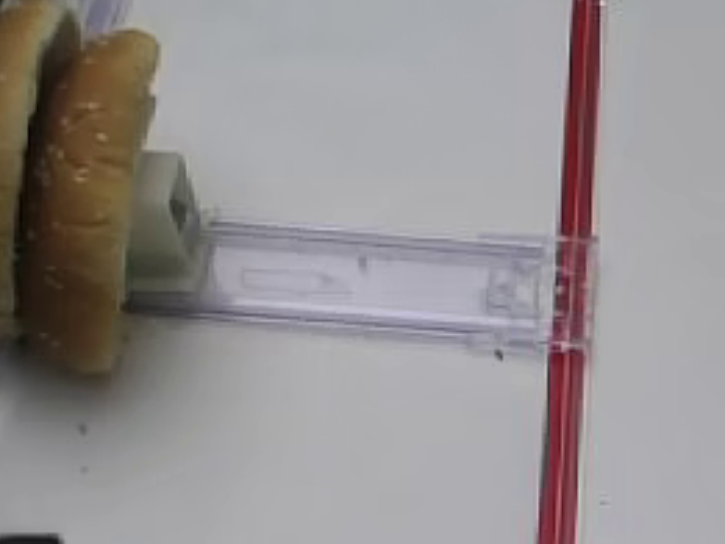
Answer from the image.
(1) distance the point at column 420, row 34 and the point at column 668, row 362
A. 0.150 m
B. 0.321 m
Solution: A.
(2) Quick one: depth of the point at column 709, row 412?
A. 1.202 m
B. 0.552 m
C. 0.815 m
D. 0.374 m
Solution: D.
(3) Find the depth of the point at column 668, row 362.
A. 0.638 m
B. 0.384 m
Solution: B.
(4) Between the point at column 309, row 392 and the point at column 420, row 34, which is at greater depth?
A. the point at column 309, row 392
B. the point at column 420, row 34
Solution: B.
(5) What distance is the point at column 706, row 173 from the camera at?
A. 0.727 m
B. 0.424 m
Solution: B.
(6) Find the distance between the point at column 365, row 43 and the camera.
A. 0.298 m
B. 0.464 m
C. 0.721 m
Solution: B.
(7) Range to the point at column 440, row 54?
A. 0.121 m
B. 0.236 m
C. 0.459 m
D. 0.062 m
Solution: C.
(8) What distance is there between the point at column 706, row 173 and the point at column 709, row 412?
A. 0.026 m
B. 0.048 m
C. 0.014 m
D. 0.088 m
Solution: D.
